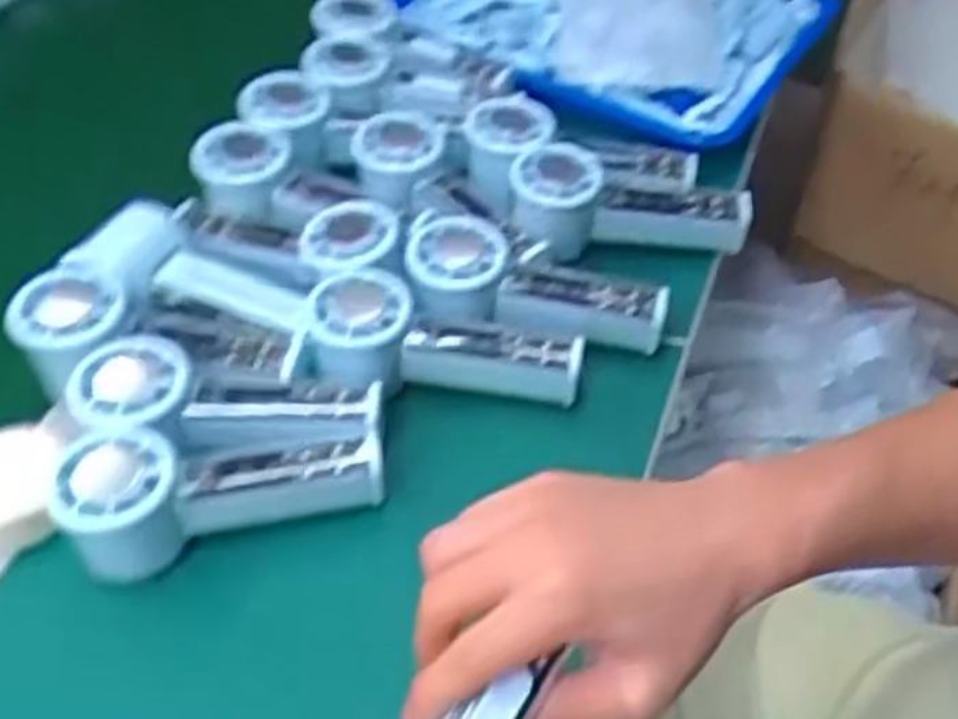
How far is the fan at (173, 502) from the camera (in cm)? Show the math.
Edges: (47, 502), (379, 502)
True size ~ 16.8 cm
Size in the image = 379 - 47 = 332 px
Focal length ~ 1020 px
Depth = focal length * true size / size in the image = 1020 * 16.8 / 332 = 51.6 cm
